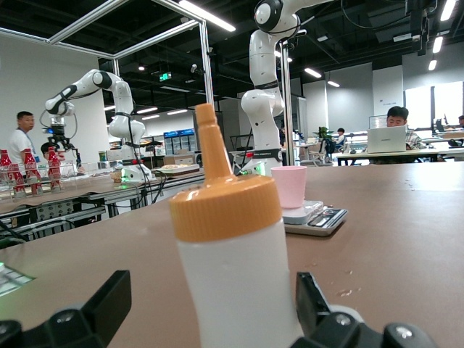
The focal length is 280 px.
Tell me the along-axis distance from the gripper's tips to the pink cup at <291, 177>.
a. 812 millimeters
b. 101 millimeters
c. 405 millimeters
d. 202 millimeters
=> c
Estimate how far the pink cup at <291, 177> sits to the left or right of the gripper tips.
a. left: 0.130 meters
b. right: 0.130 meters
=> b
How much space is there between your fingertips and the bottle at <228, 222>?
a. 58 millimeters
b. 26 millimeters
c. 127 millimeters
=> a
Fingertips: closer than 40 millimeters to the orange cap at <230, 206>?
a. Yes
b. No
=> b
